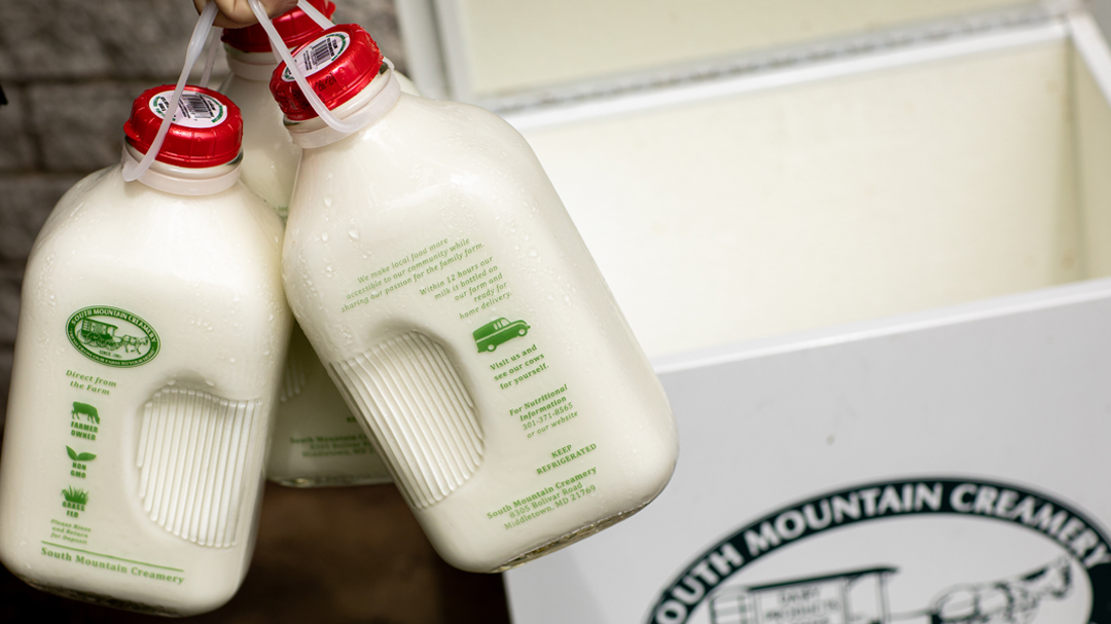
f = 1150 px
1. Could a parallel gripper set to 0.03 metres close around the ribbed bottle panel near (416, 414)? Write 1 for yes and 0 for no.
0
2. What's the depth to the bottle neck near (184, 176)?
0.488 metres
3. Could you tell me how long the green circular logo near (112, 336) is in the real world?
0.041 metres
4. Estimate how far from the lens the ribbed bottle panel near (416, 414) is.
0.528 metres
5. Work out how long the bottle neck near (184, 176) is.
0.048 metres
6. Measure longest side of the ribbed bottle panel near (416, 414).
0.075 metres
